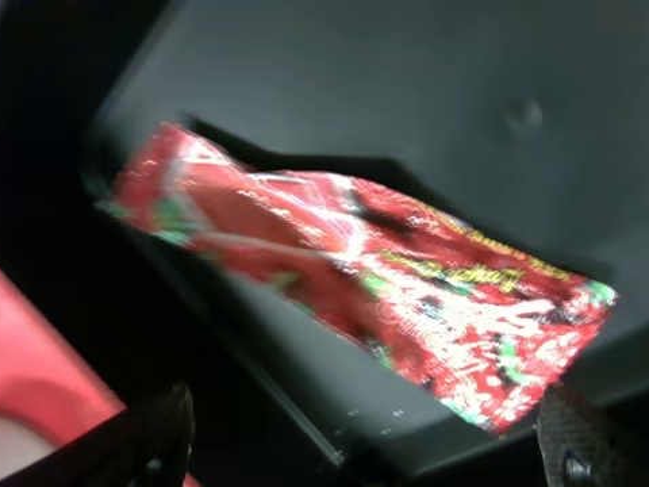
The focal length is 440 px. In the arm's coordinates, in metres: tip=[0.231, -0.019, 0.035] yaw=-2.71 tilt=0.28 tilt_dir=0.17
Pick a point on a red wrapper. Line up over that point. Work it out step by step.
Red wrapper: at (475, 318)
Going straight down, the gripper lands at: (397, 320)
Offset right in the picture ≈ 0.021 m
Offset up in the picture ≈ 0.002 m
Picture right, in the arm's axes = (cos(yaw), sin(yaw)) = (cos(-2.71), sin(-2.71)) = (-0.908, -0.418)
Picture up, in the arm's axes = (-sin(yaw), cos(yaw)) = (0.418, -0.908)
Move = offset right × picture right + offset up × picture up = 0.021 × (-0.908, -0.418) + 0.002 × (0.418, -0.908) = (-0.018, -0.011) m
Target = tip + move = (0.231, -0.019) + (-0.018, -0.011) = (0.213, -0.030) m
Length of the move = √((-0.018)² + (-0.011)²) = 0.021 m
Lined up before moving (within 0.02 m)? 0.021 ≥ 0.02, so no
